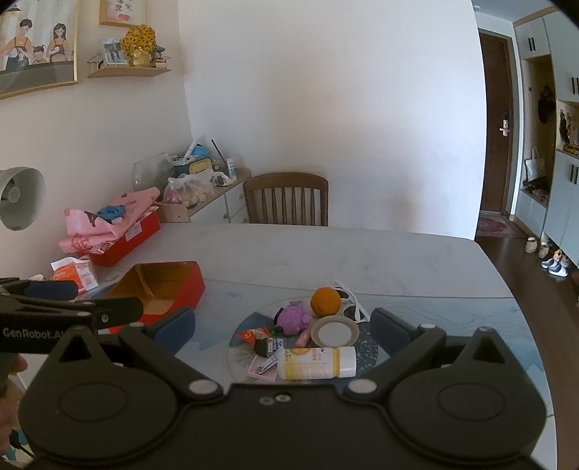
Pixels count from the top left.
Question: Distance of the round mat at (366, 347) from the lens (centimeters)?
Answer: Maybe 39.4 centimeters.

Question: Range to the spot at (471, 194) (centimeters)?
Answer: The depth is 117.3 centimeters.

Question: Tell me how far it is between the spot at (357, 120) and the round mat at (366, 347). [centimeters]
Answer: About 114.0 centimeters, straight-line.

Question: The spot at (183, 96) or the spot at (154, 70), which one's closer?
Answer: The closer one is the spot at (154, 70).

